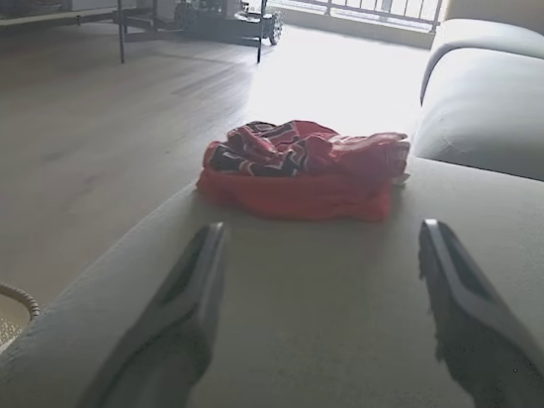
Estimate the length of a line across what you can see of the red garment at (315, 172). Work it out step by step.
True size ~ 17.5 cm
Opposite edges: (204, 160), (392, 181)
Size in pixels = sqrt((392 - 204)**2 + (181 - 160)**2) = 189 px
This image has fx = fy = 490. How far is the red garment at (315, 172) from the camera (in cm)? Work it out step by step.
Depth = focal length * true size / size in pixels = 490 * 17.5 / 189 = 45.4 cm
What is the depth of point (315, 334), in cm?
30.6
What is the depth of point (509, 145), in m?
0.77
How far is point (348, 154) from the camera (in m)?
0.42
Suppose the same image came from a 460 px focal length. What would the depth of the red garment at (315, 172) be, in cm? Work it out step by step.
Depth = focal length * true size / size in pixels = 460 * 17.5 / 189 = 42.6 cm
